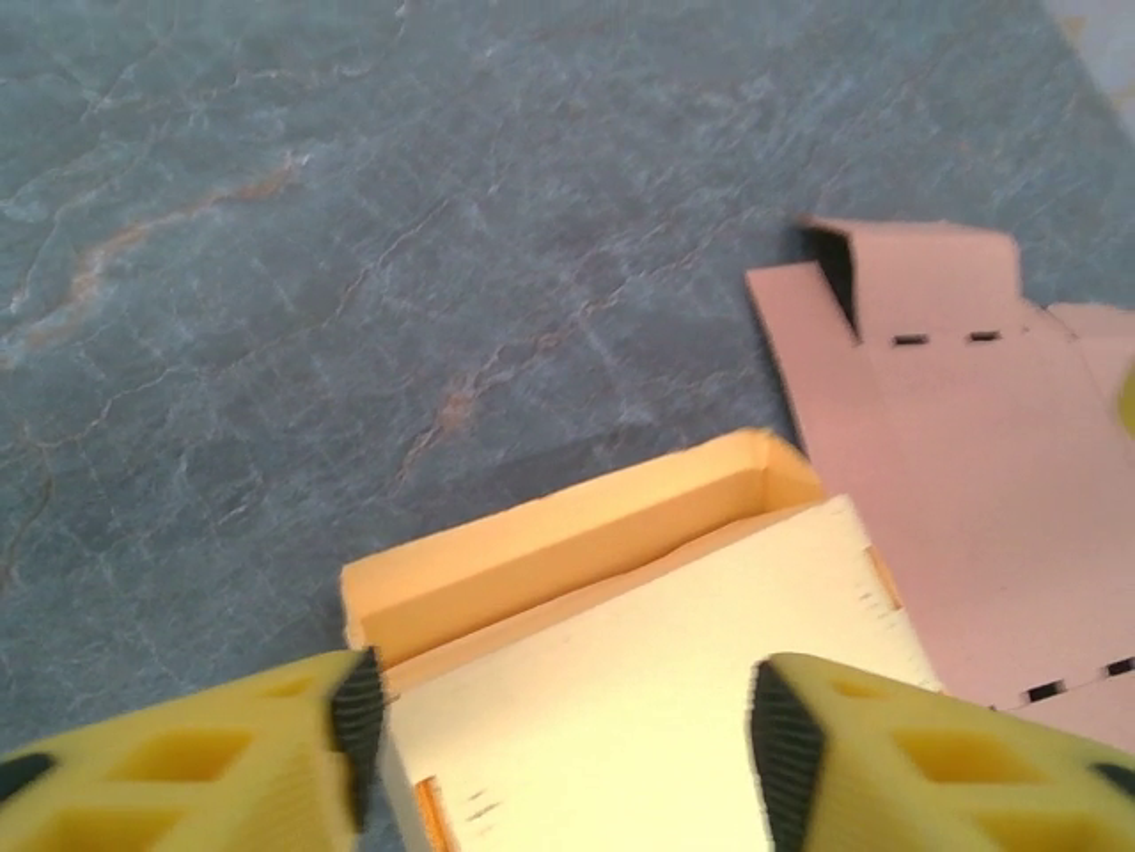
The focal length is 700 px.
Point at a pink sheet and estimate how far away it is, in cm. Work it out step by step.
Pixel: (983, 453)
Edges: (915, 225), (1077, 687)
Span in pixels = √((1077 − 915)² + (687 − 225)²) = 490 px
True span ≈ 20.0 cm
Distance = focal length × true span ÷ span in pixels = 700 × 20.0 ÷ 490 = 28.6 cm
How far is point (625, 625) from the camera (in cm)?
17.4
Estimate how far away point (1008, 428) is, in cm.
30.7
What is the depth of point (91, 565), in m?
0.18
